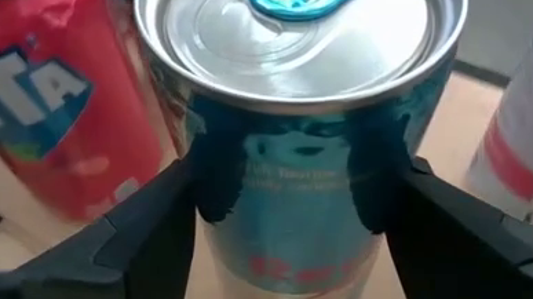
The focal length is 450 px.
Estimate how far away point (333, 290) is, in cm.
11.7
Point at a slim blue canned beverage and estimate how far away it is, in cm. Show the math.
Pixel: (300, 0)
Opposite edges: (147, 56), (407, 159)
Span in the image = √((407 − 147)² + (159 − 56)²) = 280 px
True span ≈ 5.1 cm
Distance = focal length × true span ÷ span in the image = 450 × 5.1 ÷ 280 = 8.2 cm
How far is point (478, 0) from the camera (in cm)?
188.0
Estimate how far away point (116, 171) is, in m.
0.19
